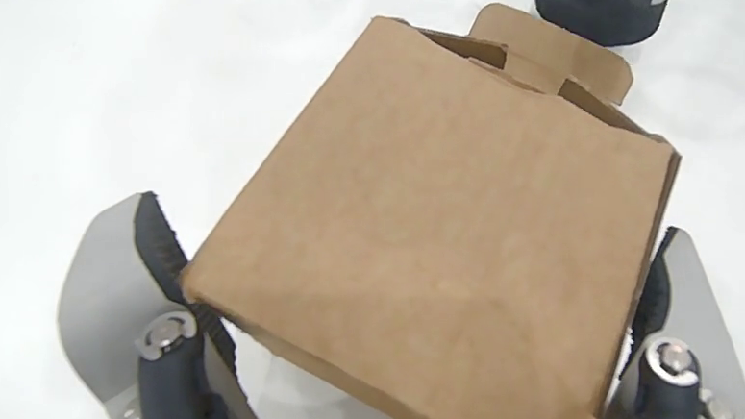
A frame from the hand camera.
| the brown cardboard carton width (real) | 0.081 m. |
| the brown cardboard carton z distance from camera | 0.091 m. |
